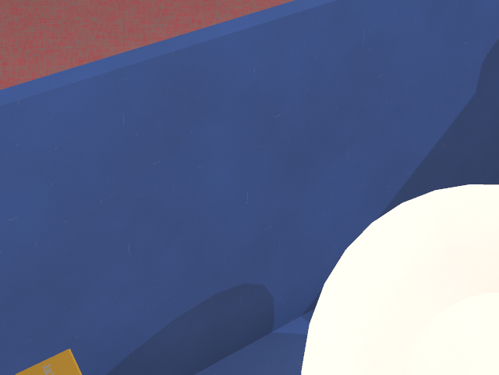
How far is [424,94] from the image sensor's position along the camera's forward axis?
1.761 ft

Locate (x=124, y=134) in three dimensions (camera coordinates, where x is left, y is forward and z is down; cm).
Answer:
(5.6, 40.0, -2.3)

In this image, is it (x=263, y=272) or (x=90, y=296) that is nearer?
(x=90, y=296)

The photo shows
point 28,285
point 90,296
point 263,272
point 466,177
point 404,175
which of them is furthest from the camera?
point 466,177

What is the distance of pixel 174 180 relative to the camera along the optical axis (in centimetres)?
43.6

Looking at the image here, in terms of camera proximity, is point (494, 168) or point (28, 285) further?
point (494, 168)

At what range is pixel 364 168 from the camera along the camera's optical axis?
1.756ft

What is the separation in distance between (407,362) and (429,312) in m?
0.031

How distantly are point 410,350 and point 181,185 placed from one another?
142mm

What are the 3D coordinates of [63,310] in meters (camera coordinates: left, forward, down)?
(0.089, 0.432, 0.059)

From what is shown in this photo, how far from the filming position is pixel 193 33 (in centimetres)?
40.9

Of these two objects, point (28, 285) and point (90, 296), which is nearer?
point (28, 285)

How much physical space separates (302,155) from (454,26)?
4.80 inches

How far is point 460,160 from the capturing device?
60.4cm

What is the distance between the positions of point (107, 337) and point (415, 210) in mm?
173

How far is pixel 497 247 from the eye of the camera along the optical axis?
0.491 meters

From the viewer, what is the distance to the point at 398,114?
529 millimetres

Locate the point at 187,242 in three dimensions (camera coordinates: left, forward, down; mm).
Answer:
(32, 466, 28)

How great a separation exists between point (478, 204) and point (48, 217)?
0.233m

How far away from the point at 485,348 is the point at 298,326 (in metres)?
0.136

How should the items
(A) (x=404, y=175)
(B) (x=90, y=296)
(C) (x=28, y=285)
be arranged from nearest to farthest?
1. (C) (x=28, y=285)
2. (B) (x=90, y=296)
3. (A) (x=404, y=175)

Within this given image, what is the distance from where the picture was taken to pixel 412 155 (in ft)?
1.843

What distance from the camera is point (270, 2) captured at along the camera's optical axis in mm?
2441
